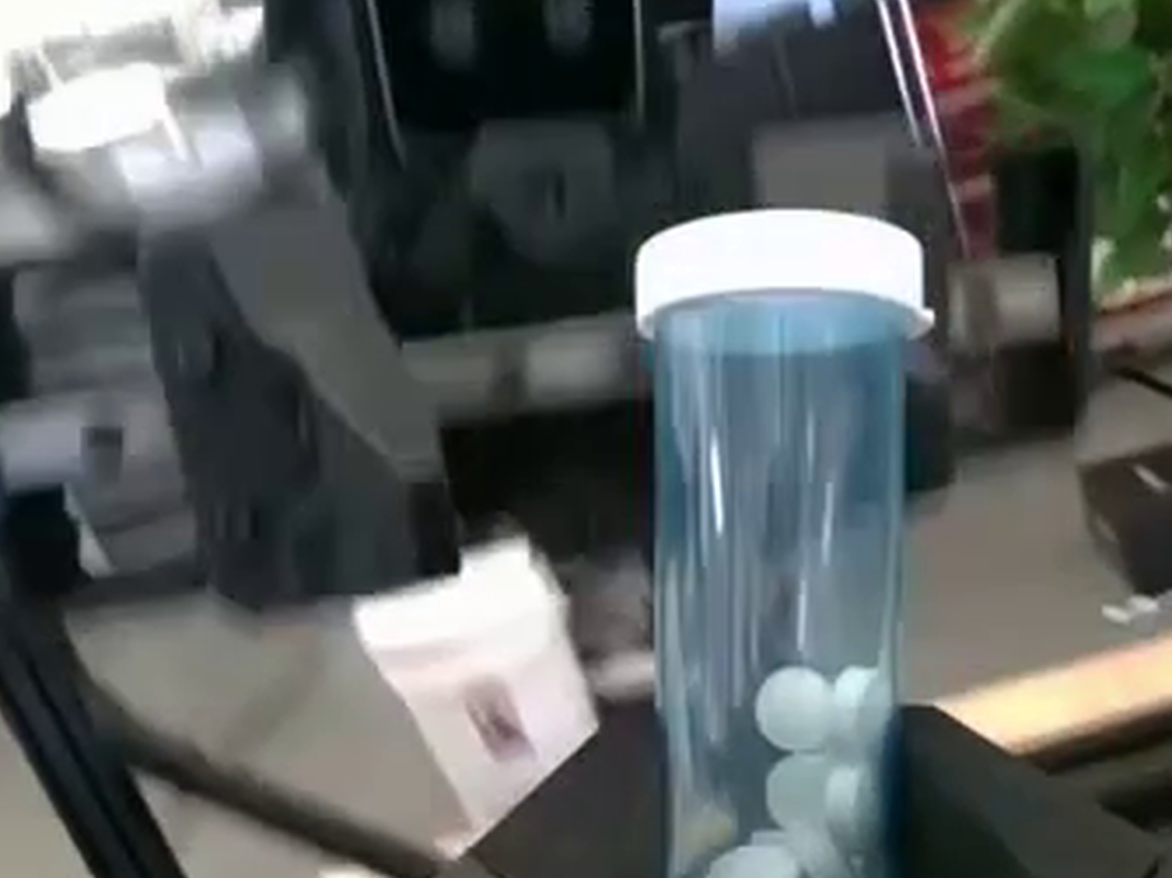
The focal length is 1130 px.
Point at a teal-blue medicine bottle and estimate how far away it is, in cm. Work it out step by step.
Pixel: (778, 627)
Endpoints: (655, 617), (896, 627)
Size in the image = √((896 − 655)² + (627 − 617)²) = 241 px
Actual size ≈ 2.1 cm
Distance = focal length × actual size ÷ size in the image = 1130 × 2.1 ÷ 241 = 9.8 cm
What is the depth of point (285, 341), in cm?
14.3
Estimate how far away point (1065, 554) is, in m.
3.19
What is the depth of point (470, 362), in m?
0.19
